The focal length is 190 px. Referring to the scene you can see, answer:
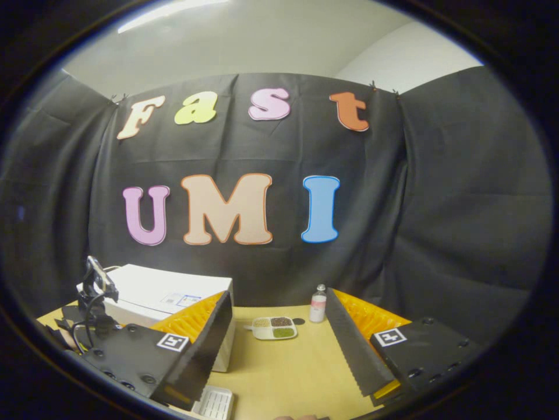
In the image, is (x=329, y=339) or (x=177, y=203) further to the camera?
(x=177, y=203)

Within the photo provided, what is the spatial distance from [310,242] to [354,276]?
1.108 feet

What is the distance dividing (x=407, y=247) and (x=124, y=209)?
1423mm

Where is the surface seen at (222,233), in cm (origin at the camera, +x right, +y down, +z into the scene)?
(-23.7, 11.0, 74.2)

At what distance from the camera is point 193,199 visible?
2.372 feet

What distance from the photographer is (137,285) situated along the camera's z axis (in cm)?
38.8

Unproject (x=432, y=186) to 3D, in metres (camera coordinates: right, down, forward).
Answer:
(0.693, -0.126, 0.626)

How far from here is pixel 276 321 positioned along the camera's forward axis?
62.3cm

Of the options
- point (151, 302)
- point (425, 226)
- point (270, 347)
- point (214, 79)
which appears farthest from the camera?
point (214, 79)

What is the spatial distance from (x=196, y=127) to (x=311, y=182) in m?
0.606

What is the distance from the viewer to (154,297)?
350 millimetres

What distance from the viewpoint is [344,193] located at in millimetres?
782

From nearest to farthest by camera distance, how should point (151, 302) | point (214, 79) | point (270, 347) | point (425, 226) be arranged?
point (151, 302) < point (270, 347) < point (425, 226) < point (214, 79)

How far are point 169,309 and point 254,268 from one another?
483 mm

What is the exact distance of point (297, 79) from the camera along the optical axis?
2.549ft

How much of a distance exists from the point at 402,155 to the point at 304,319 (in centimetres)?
99.9

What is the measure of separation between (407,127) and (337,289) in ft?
3.408

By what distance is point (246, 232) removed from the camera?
752 millimetres

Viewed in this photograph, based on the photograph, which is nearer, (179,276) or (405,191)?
(179,276)

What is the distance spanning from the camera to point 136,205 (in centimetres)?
69.4

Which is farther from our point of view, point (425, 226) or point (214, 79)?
point (214, 79)

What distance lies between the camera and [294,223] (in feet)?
2.520

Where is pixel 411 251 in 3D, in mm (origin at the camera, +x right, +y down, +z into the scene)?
(643, 223, 717)
